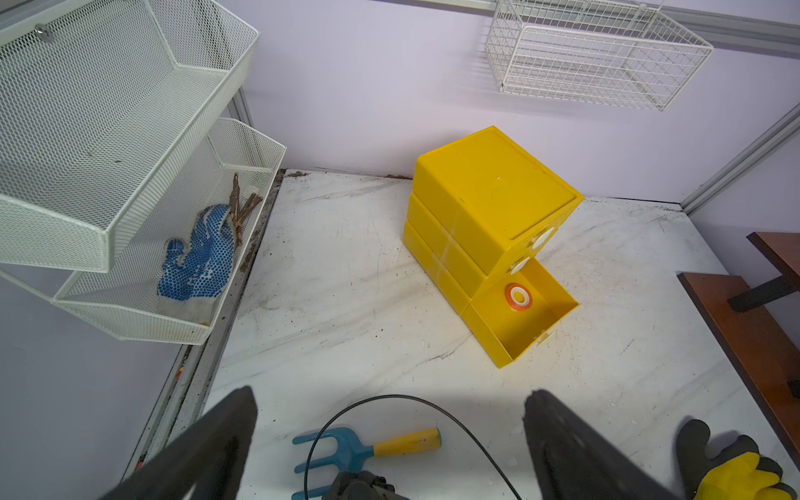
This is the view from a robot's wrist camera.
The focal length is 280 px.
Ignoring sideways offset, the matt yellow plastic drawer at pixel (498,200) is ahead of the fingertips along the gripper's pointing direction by 34.4 cm.
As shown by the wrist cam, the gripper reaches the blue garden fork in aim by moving down.
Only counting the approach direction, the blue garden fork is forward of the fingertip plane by 17.5 cm.
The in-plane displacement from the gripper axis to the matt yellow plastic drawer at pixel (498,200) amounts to 15.9 cm right and 4.6 cm down.
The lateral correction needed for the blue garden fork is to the left.
